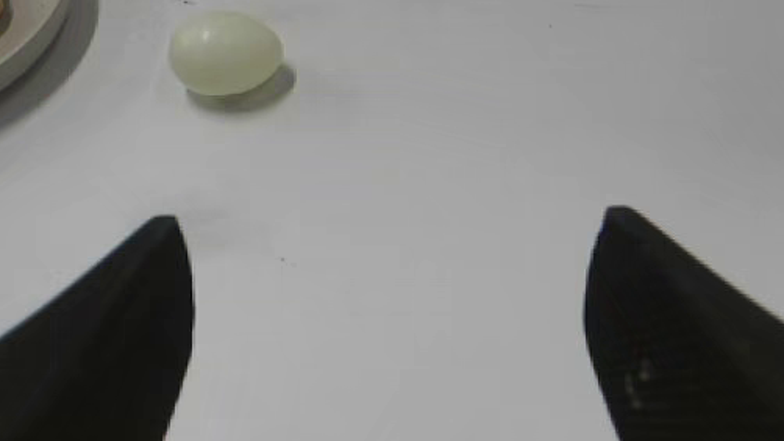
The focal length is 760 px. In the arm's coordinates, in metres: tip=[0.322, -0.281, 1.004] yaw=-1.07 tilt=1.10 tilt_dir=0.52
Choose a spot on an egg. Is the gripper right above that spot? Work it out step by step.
Egg: at (225, 53)
Going straight down, the gripper lands: below the picture
Offset right in the picture ≈ -0.083 m
Offset up in the picture ≈ 0.200 m
Picture right, in the arm's axes = (cos(yaw), sin(yaw)) = (cos(-1.07), sin(-1.07)) = (0.480, -0.877)
Picture up, in the arm's axes = (-sin(yaw), cos(yaw)) = (0.877, 0.480)
Move = offset right * picture right + offset up * picture up = -0.083 * (0.480, -0.877) + 0.200 * (0.877, 0.480) = (0.136, 0.169) m
Target = tip + move = (0.322, -0.281) + (0.136, 0.169) = (0.458, -0.112) m
Length of the move = sqrt(0.136^2 + 0.169^2) = 0.217 m
Lined up (within 0.02 m)? 0.217 >= 0.02, so no
